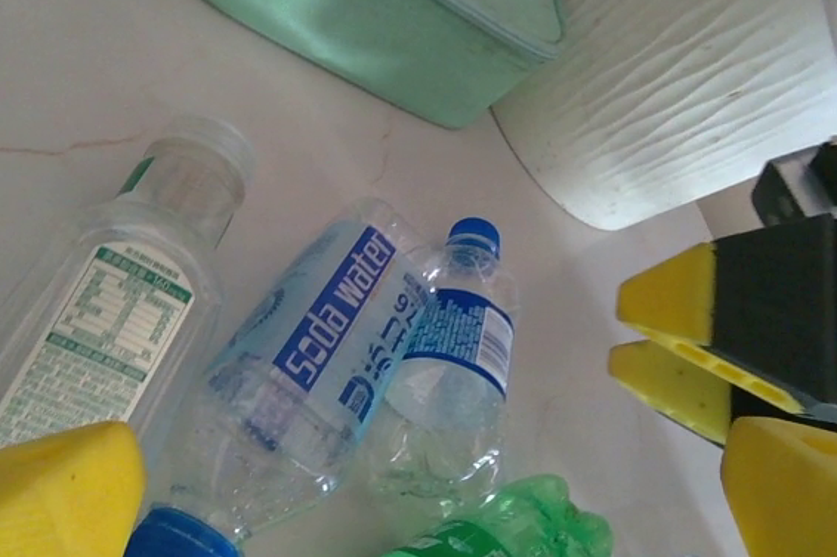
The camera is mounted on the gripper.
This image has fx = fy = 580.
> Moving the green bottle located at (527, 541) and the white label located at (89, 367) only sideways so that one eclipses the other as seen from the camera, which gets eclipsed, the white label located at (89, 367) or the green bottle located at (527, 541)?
the green bottle
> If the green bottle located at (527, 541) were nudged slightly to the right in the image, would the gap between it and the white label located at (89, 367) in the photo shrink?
no
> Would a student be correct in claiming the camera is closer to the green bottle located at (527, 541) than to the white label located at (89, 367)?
no
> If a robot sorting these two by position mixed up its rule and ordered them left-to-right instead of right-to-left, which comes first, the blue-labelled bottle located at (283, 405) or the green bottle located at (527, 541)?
the blue-labelled bottle
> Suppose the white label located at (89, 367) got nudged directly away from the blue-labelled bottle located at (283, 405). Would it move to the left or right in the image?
left
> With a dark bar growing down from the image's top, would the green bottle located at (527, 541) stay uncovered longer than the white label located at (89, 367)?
yes
